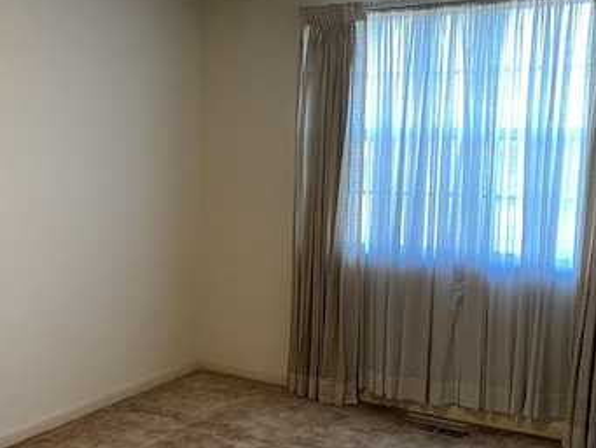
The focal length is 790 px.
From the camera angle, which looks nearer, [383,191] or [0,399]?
[0,399]

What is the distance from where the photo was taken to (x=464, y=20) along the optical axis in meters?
4.23

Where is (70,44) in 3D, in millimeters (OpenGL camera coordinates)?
(-1179, 929, -4069)

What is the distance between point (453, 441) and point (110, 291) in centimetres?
202

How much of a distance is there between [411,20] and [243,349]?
2.23m

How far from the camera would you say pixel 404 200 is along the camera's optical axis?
4413 mm

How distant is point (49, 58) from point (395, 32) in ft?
6.01

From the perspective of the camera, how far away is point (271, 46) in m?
4.81

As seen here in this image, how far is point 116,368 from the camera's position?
452cm

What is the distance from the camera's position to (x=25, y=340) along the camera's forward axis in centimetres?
389

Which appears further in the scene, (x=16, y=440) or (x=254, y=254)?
(x=254, y=254)

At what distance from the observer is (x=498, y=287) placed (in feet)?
13.9

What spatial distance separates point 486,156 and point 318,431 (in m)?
1.66

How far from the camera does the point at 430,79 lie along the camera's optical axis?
430 centimetres

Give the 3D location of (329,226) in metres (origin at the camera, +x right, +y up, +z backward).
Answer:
(0.17, -0.02, -4.56)

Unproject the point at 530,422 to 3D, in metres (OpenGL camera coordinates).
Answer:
(1.20, -1.04, -4.25)

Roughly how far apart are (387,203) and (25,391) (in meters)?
2.18

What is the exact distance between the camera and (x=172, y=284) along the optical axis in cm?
494

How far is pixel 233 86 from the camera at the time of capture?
16.3ft

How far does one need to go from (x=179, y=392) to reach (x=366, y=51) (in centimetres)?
225

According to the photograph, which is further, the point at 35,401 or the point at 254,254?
the point at 254,254
